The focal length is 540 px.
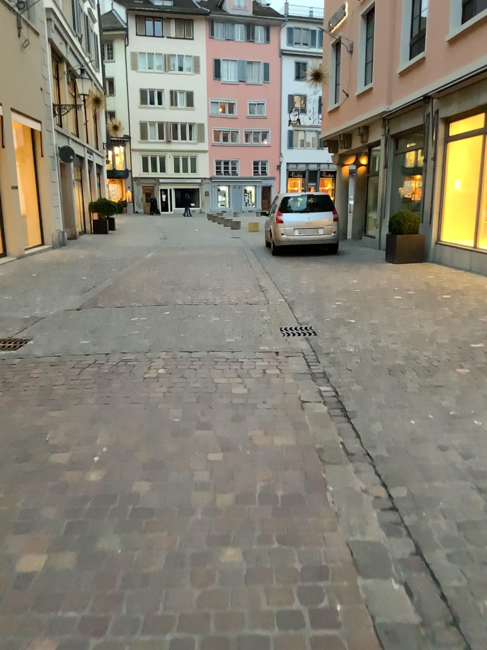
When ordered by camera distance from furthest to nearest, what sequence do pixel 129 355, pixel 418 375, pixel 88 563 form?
pixel 129 355
pixel 418 375
pixel 88 563

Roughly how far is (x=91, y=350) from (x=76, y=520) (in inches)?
98.7

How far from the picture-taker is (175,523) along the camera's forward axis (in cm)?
221

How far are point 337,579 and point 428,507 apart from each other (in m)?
0.65

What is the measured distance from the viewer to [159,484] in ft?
8.21

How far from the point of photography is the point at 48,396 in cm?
366

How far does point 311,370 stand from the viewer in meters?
4.05

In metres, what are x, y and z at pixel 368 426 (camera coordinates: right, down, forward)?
(0.73, 0.63, 3.14)

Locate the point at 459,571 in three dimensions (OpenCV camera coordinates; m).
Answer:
(0.77, 0.90, 1.92)

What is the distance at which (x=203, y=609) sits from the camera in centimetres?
172

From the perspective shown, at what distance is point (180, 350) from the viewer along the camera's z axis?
454 cm

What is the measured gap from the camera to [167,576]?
189 cm

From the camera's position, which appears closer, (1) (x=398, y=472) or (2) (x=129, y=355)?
(1) (x=398, y=472)

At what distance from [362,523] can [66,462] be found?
1.48 meters

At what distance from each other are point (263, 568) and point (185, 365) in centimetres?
238

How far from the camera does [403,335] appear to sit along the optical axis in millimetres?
4785

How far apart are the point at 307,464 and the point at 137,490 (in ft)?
2.75

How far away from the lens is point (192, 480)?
2547 millimetres

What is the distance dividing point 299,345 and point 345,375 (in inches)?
29.7

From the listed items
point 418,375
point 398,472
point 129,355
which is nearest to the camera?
point 398,472

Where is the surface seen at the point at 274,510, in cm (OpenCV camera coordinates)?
(13, 82, 231)

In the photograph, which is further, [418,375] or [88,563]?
[418,375]
